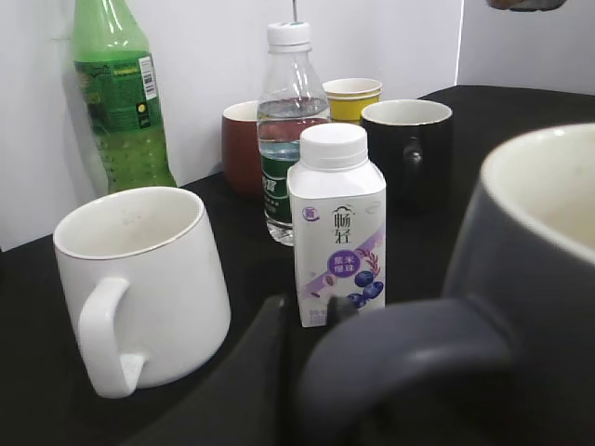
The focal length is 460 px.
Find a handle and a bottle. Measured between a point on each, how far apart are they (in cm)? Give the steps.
Handle: pixel (114, 372), depth ≈ 21.0 cm
Bottle: pixel (110, 45), depth ≈ 35.6 cm
Difference across the image ≈ 20.9 cm
Depth difference = 35.6 - 21.0 = 14.6 cm
Distance = √(difference across the image² + depth difference²) = √(20.9² + 14.6²) = 25.5 cm
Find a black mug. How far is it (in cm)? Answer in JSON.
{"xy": [410, 130], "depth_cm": 37.8}
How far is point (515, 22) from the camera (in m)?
0.784
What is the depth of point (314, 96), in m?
0.337
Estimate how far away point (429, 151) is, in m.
0.384
